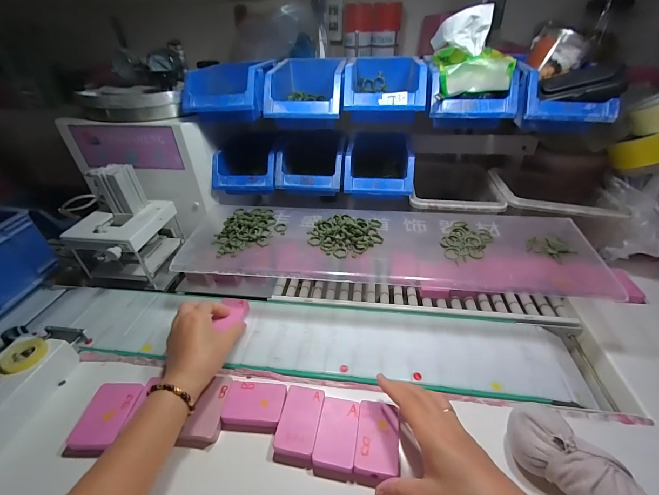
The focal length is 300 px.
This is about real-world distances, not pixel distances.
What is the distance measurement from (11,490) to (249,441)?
0.270 m

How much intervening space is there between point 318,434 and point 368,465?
0.192 ft

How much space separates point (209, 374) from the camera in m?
0.353

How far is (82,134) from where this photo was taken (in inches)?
20.90

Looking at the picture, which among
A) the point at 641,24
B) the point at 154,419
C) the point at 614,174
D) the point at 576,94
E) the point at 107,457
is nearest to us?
the point at 107,457

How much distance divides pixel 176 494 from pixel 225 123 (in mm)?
601

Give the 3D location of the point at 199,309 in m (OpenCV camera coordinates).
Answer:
(-0.171, 0.082, 0.396)

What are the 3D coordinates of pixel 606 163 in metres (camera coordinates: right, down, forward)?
(0.489, -0.148, 0.531)

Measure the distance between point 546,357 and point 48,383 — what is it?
2.136 ft

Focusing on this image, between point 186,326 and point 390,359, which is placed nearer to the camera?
point 186,326

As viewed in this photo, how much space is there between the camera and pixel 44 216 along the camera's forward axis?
2.046 feet

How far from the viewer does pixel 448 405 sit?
1.036 feet

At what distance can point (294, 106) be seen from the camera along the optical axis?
478 millimetres

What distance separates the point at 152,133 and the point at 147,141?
0.022 m

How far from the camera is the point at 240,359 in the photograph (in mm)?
416

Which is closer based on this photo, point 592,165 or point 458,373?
point 458,373

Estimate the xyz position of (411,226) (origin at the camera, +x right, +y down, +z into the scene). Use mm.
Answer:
(136, -35, 495)

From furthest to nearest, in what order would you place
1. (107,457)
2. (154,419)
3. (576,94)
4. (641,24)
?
1. (641,24)
2. (576,94)
3. (154,419)
4. (107,457)

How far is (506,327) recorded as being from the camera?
1.462ft

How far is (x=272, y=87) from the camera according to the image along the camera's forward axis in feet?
1.577

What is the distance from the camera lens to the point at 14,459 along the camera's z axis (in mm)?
346

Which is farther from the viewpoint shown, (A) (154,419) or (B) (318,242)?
(B) (318,242)

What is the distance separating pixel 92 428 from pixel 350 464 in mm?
291
